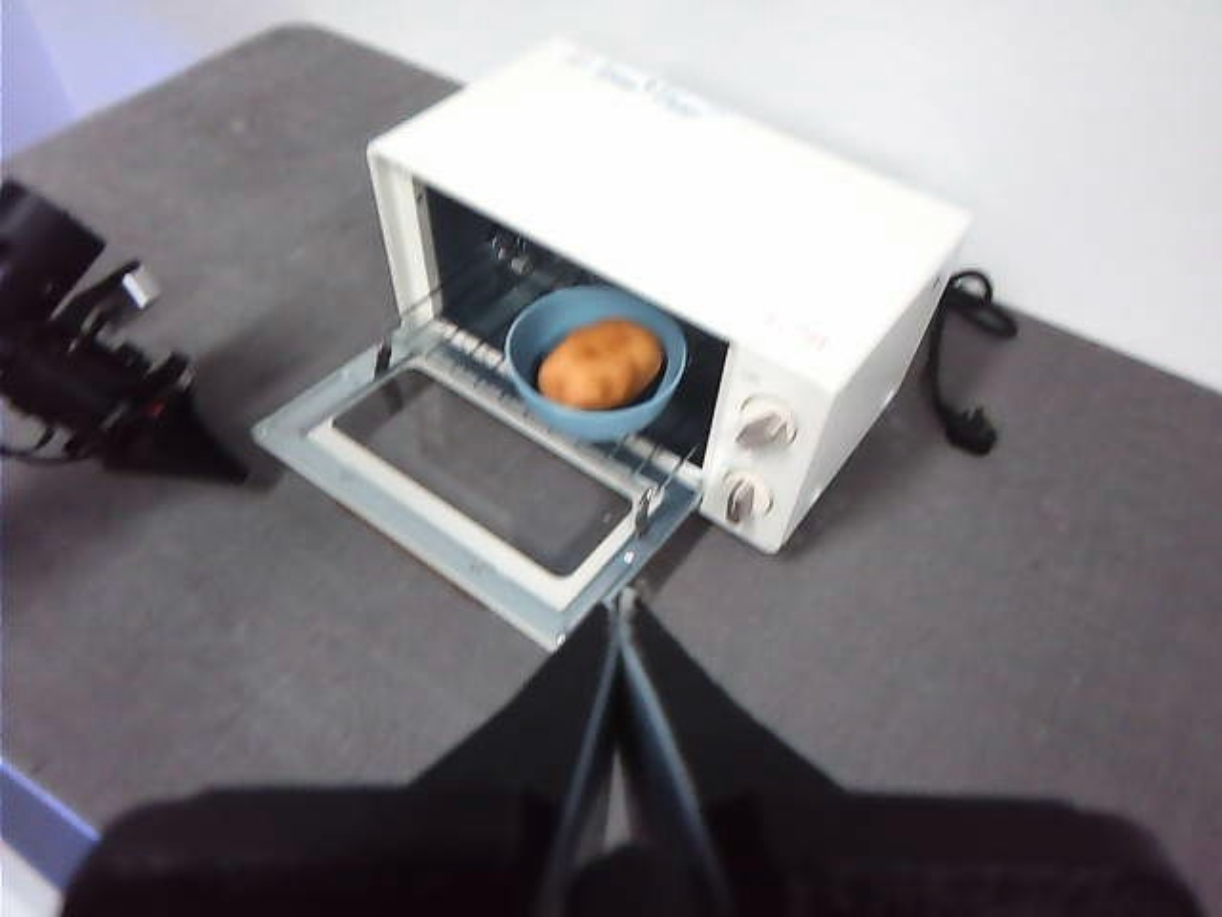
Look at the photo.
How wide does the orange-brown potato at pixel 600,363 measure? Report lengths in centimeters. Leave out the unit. 8.3
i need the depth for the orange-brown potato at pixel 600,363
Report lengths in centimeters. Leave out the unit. 55.2
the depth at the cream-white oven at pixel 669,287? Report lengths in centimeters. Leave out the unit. 50.9
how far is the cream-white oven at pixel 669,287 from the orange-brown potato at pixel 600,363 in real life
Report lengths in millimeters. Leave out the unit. 72
